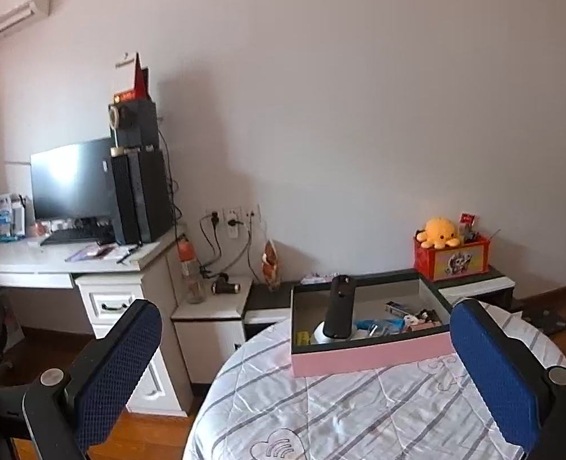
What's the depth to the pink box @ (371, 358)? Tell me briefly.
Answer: Somewhere near 19.6in.
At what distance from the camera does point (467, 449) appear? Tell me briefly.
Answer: The depth is 11.9in.
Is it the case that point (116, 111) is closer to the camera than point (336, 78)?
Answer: Yes
